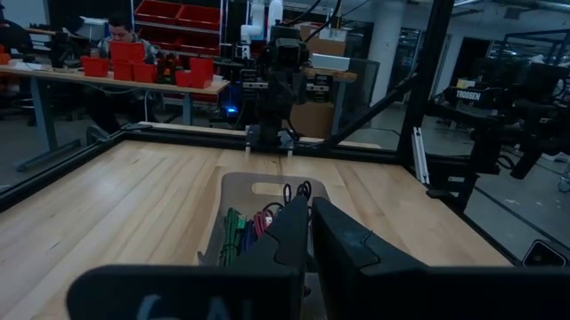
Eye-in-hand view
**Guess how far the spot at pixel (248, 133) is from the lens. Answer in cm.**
It's roughly 77.4 centimeters from the lens.

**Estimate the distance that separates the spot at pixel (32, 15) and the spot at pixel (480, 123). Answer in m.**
Around 5.745 meters, point to point.

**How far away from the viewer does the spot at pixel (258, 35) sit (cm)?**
That's 237.4 centimeters.

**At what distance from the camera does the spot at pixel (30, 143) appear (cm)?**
Roughly 291.3 centimeters from the viewpoint.

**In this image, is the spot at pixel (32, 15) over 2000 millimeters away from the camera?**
yes

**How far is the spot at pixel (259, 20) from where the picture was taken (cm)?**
Close to 234.7 centimeters.

